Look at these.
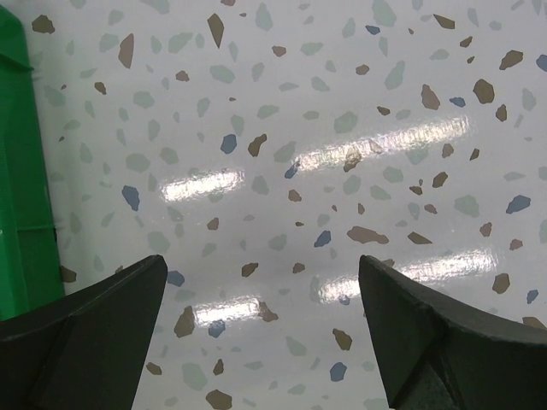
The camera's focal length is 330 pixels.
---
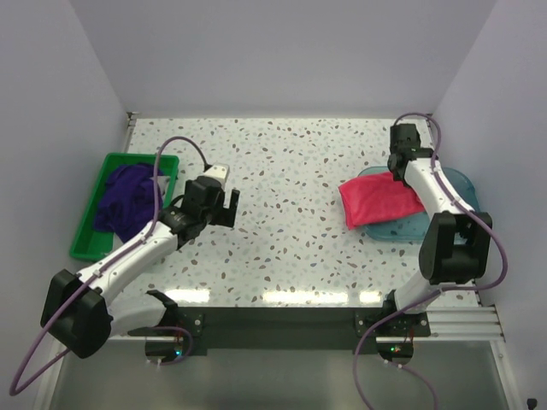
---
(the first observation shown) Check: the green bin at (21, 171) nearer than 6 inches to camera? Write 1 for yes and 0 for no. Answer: 0
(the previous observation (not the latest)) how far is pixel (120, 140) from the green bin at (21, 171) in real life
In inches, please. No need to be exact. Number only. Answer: 3
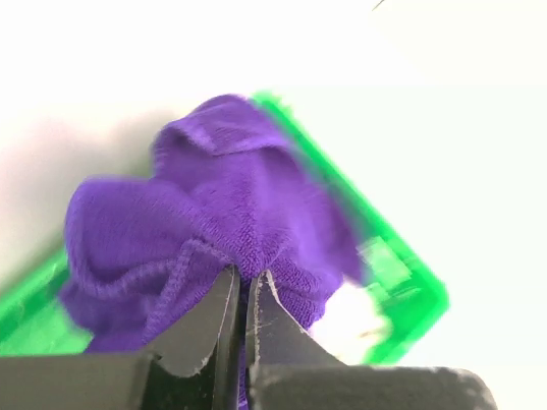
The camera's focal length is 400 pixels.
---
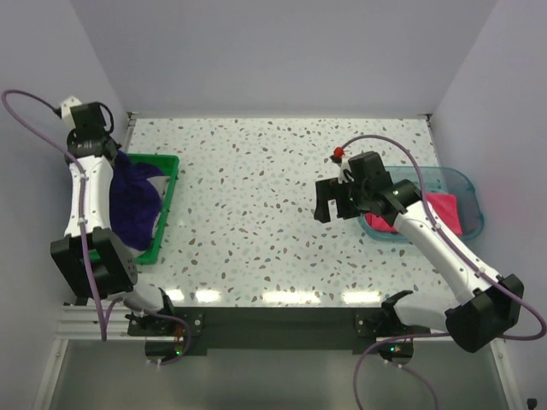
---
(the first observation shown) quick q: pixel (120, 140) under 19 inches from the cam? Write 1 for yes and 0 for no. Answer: 1
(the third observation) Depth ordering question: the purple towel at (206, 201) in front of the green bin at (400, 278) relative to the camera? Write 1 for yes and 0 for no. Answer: 1
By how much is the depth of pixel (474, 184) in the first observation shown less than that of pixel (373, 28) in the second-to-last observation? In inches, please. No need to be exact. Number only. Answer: 7
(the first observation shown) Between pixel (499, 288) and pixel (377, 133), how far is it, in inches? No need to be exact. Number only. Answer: 6
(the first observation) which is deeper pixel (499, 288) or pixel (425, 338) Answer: pixel (499, 288)
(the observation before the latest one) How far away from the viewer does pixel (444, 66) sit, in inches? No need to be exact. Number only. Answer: 16
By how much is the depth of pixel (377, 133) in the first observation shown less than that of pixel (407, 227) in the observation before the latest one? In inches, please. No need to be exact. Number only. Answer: 5
